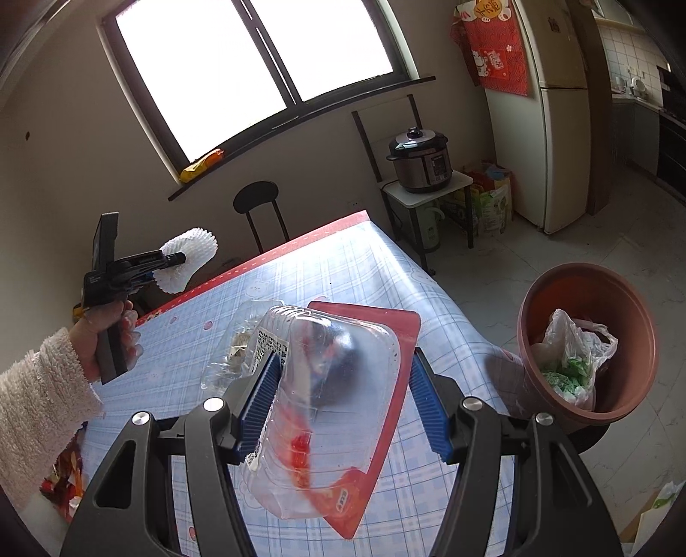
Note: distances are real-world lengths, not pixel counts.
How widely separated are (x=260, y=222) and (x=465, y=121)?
4.563 feet

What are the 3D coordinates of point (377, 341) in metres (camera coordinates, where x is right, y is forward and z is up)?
(0.016, 0.116, -0.025)

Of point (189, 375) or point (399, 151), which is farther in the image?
point (399, 151)

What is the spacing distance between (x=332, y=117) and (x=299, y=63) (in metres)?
0.404

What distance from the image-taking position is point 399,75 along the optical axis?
1173mm

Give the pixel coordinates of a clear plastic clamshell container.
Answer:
[330, 386]

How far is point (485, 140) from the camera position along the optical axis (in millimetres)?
1358

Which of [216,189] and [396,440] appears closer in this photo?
[396,440]

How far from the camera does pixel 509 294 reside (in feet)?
3.564

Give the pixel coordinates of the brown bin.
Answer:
[588, 343]

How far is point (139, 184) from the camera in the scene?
1.026m

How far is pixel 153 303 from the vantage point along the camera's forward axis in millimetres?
1307

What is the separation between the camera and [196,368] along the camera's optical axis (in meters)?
0.439

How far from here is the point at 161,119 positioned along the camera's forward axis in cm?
95.4

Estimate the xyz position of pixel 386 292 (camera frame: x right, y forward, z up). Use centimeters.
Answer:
(6.4, 37.4, -1.1)

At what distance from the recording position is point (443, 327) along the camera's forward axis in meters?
0.276

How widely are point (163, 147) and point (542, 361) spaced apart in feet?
5.604

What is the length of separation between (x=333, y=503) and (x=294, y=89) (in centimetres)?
153.7

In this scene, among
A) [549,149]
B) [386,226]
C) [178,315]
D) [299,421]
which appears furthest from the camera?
[386,226]
